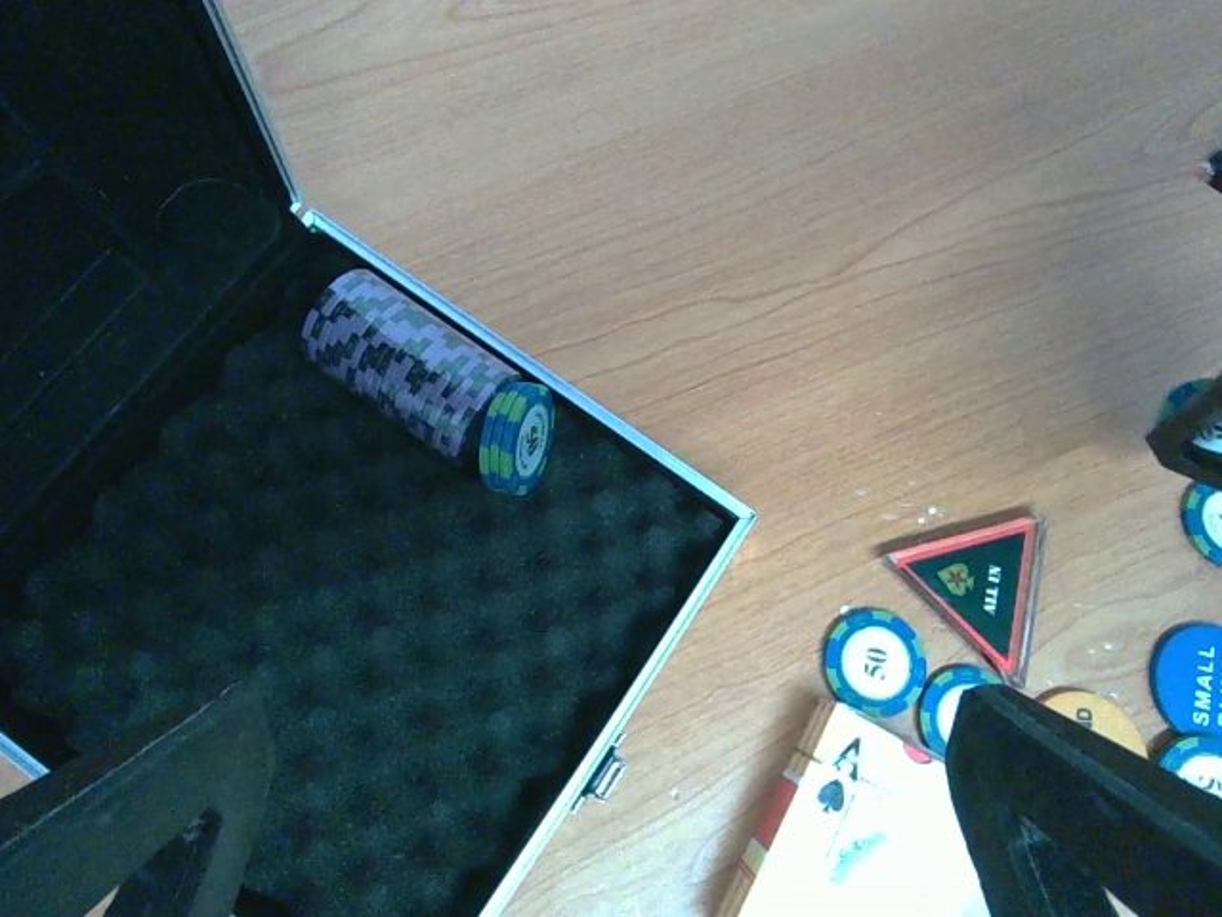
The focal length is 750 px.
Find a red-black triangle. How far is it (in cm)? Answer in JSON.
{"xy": [978, 574], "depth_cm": 29.1}
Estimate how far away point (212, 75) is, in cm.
19.9
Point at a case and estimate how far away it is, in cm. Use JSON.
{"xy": [218, 524], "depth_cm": 26.7}
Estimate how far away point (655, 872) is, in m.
0.264
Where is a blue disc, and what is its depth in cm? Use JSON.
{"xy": [875, 667], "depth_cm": 28.2}
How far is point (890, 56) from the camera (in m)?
0.351
